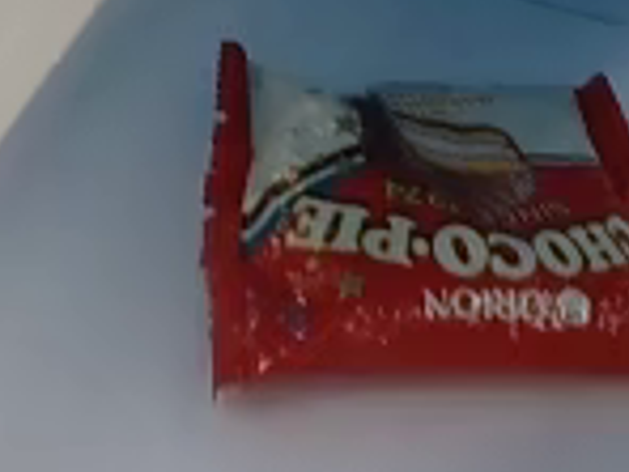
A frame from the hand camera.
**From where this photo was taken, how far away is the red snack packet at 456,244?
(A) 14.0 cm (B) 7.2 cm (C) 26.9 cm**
(C) 26.9 cm

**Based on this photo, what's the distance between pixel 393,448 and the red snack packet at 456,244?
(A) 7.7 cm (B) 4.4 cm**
(B) 4.4 cm

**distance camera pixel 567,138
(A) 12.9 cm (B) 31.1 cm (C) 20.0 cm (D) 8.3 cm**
(B) 31.1 cm

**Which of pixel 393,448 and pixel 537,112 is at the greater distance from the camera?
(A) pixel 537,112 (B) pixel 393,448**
(A) pixel 537,112

